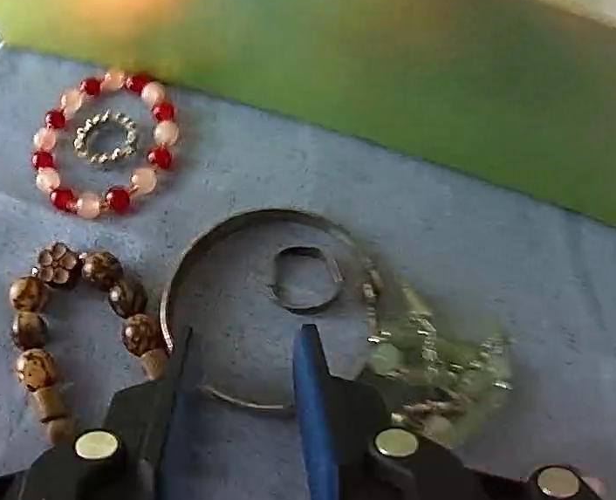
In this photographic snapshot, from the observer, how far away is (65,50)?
0.186 meters

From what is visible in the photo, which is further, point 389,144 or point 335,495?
point 389,144

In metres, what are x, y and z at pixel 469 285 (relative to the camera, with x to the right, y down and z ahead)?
(0.048, 0.011, 0.153)

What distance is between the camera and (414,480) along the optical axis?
0.073m

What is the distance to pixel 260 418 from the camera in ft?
0.439

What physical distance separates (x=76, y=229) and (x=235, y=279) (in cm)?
5.4

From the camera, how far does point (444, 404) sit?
0.429ft

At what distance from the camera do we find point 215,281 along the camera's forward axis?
15.1 centimetres

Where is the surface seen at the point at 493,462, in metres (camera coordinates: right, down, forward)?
(0.050, 0.057, 0.129)

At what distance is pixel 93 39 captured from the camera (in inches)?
6.89

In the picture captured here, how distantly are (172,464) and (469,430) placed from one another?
8.2cm

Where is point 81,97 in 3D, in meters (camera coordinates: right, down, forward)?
(-0.083, -0.056, 0.180)

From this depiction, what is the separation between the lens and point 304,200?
165 millimetres

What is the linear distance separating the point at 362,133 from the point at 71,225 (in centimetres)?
9.8

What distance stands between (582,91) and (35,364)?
16.0 centimetres

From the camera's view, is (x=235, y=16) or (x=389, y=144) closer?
(x=235, y=16)

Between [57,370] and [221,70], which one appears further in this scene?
[221,70]

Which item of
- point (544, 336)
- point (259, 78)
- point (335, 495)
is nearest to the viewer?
point (335, 495)

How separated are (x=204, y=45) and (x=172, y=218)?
5.6 cm

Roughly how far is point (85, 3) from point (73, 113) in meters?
0.041

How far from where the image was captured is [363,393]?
98 millimetres

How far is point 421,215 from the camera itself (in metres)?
0.164

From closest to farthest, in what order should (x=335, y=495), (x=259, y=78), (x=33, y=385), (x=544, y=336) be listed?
(x=335, y=495)
(x=33, y=385)
(x=544, y=336)
(x=259, y=78)
